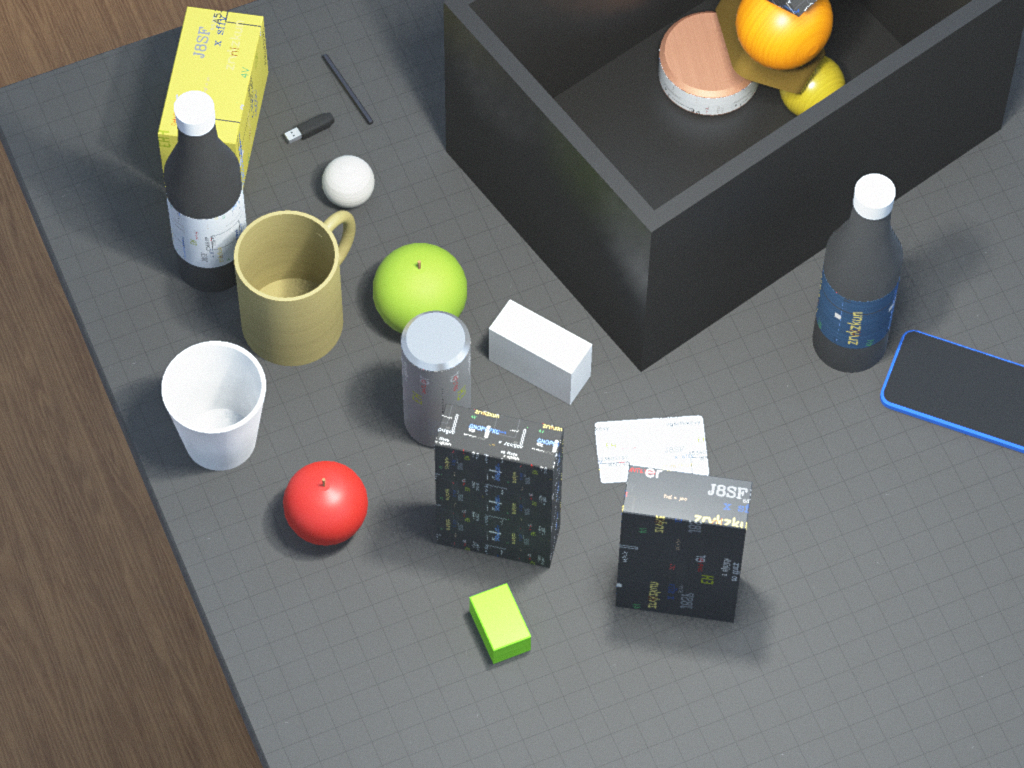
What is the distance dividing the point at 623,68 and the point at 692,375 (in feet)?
0.965

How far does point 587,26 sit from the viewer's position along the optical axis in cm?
315.0

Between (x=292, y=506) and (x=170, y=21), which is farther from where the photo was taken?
(x=170, y=21)

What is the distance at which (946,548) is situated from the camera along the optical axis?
118.75 inches

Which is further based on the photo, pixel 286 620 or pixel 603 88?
pixel 603 88

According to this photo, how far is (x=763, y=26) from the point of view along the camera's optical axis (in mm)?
3027

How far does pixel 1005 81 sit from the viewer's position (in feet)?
10.260

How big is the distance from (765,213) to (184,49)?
49.8 centimetres

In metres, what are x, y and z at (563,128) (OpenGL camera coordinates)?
(0.039, 0.194, -2.938)

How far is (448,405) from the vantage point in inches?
113.47

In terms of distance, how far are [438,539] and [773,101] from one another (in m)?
0.492

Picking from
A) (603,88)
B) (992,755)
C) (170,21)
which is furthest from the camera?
(170,21)

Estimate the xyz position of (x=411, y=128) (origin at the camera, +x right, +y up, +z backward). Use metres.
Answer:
(-0.083, 0.212, -3.197)

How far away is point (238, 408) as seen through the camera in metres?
3.059

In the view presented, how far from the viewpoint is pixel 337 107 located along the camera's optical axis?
320.6cm

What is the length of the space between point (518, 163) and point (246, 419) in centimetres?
30.3

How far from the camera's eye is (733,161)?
2.925 m

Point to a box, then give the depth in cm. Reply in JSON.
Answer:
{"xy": [682, 543], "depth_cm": 287.6}
